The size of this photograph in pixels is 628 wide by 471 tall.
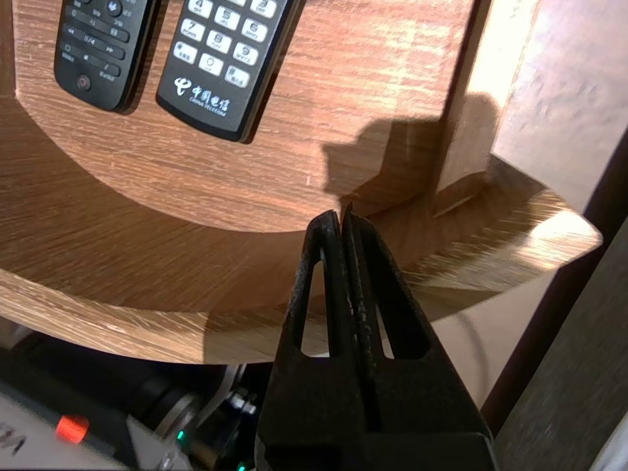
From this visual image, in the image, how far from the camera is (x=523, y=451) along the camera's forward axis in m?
0.463

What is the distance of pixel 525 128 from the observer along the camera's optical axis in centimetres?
58.5

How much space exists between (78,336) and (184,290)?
5.0 cm

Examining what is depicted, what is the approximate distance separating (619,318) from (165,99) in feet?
1.482

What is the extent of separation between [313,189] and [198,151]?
0.222ft

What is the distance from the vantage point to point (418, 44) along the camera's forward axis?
0.599 feet

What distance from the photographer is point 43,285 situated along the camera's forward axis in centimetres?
16.7

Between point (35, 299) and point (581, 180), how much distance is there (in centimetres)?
63.4

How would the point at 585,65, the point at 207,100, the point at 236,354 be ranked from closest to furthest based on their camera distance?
the point at 236,354 < the point at 207,100 < the point at 585,65

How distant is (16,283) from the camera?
16.8 centimetres

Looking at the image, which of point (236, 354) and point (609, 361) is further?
point (609, 361)

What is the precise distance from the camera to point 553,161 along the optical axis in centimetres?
58.3

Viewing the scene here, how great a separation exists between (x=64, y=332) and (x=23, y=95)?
160 mm

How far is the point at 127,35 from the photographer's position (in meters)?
0.203

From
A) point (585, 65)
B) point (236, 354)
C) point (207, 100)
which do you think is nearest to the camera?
point (236, 354)

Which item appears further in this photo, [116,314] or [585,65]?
[585,65]

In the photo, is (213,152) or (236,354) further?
(213,152)

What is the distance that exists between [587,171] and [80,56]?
1.986 feet

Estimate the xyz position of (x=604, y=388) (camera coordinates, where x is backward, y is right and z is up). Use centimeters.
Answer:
(-38.8, 26.1, -13.8)

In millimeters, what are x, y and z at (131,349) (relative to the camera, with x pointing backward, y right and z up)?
(-168, -74, -46)

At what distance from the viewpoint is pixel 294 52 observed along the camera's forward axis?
0.644ft

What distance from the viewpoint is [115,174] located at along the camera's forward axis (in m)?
0.240

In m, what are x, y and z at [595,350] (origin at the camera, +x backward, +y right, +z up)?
(-0.426, 0.279, -0.114)
